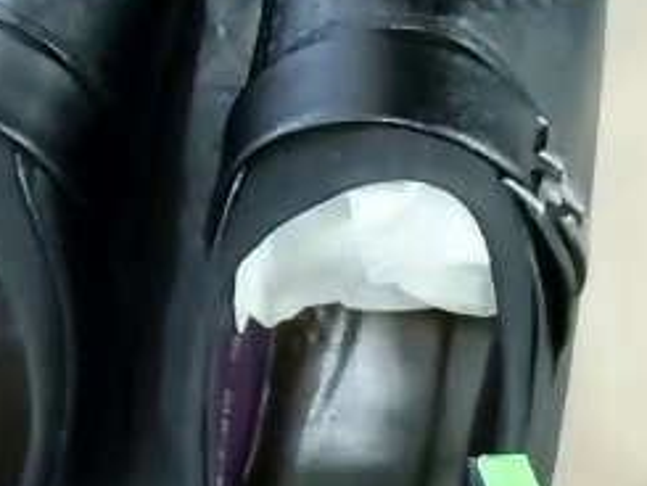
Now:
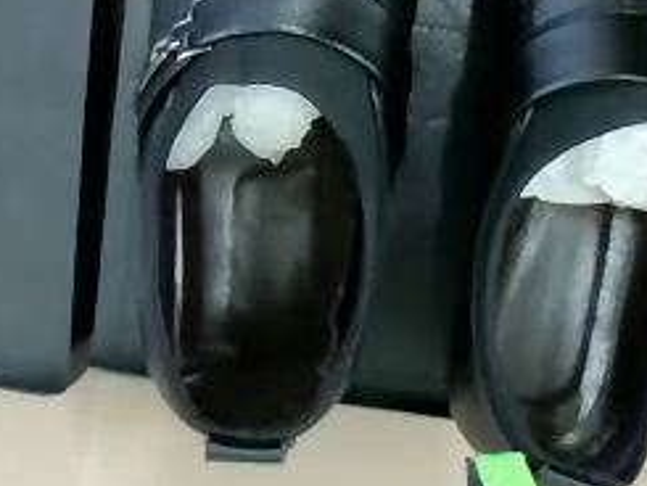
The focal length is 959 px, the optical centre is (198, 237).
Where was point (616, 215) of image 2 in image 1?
[456, 325]
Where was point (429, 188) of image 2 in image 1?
hidden
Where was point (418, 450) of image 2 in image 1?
out of view
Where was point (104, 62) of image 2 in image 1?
out of view
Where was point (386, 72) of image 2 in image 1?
[57, 141]
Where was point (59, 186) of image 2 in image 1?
out of view
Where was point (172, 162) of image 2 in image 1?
out of view
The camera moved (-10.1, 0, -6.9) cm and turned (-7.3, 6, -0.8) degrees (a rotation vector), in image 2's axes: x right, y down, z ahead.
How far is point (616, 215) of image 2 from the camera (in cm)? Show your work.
Match in image 1: (456, 325)
Lens distortion: too large to triangulate
Estimated depth ~ 30.0 cm
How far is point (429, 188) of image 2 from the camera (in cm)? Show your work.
Match in image 1: hidden, so can't triangulate
Estimated depth ~ 33.7 cm
